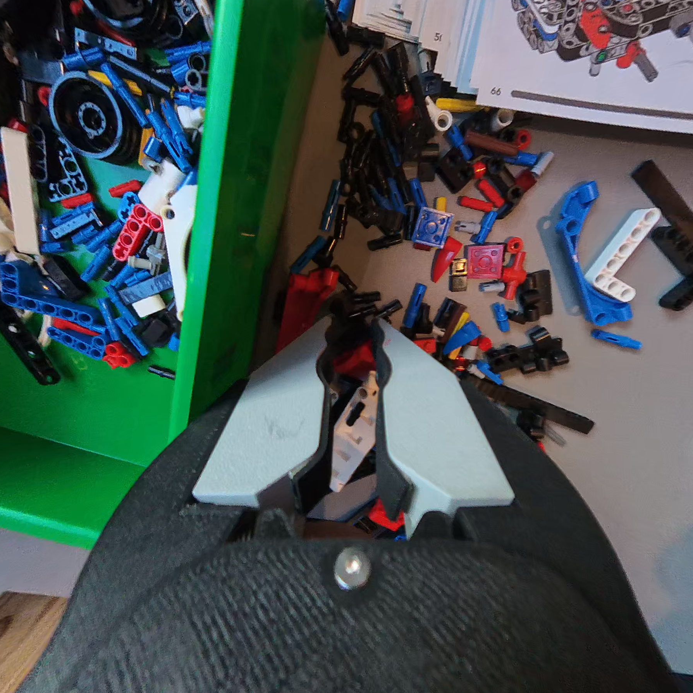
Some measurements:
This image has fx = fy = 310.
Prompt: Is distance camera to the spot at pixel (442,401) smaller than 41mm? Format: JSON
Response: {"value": false}

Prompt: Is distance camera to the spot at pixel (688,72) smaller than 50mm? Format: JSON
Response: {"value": false}

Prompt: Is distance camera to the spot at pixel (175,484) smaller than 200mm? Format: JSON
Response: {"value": true}

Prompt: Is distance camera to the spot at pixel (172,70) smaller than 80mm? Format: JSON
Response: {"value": false}

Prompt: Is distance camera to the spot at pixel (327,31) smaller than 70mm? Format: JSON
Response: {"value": false}

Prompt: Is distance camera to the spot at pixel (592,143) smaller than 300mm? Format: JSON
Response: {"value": true}

